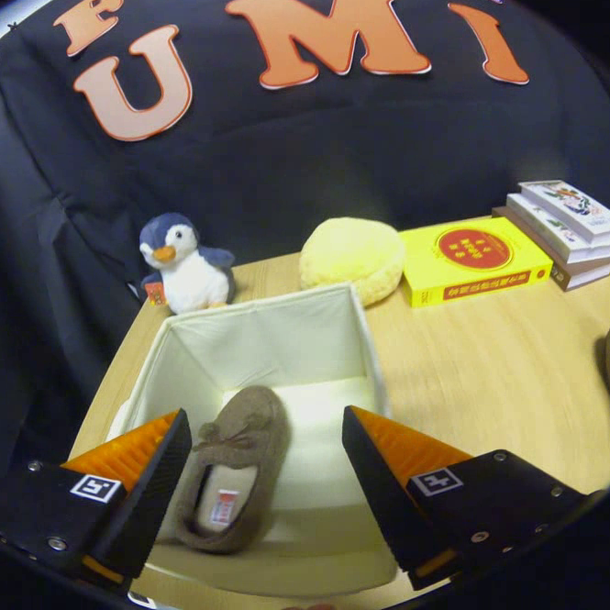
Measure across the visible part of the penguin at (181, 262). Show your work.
Real span ≈ 14.8 cm
Endpoints: (151, 266), (233, 256)
Apparent span = sqrt((233 - 151)^2 + (266 - 256)^2) = 83 px
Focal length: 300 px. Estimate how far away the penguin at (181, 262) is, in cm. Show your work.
Distance = focal length * real span / apparent span = 300 * 14.8 / 83 = 53.5 cm
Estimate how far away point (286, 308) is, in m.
0.28
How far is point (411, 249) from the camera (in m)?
0.46
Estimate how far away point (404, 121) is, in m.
0.47
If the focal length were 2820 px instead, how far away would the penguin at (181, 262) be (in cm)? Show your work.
Distance = focal length * real span / apparent span = 2820 * 14.8 / 83 = 502.8 cm
